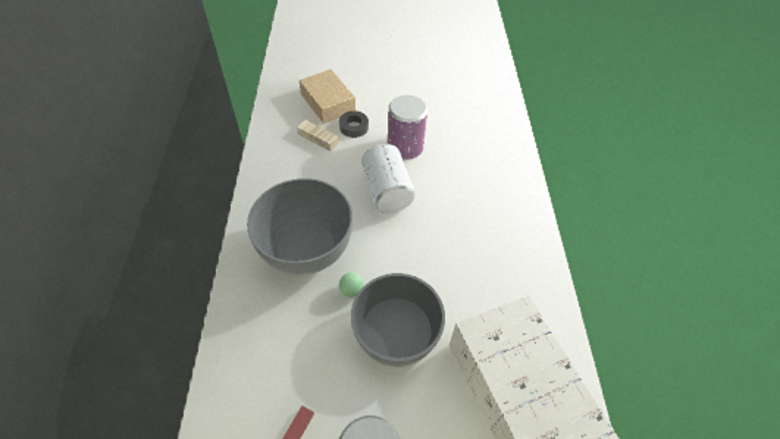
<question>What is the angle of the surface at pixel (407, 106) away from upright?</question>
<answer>90°</answer>
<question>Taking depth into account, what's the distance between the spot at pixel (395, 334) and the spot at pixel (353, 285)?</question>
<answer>0.099 m</answer>
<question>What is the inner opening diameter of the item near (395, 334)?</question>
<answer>0.128 m</answer>
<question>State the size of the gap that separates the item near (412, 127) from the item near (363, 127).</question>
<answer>0.052 m</answer>
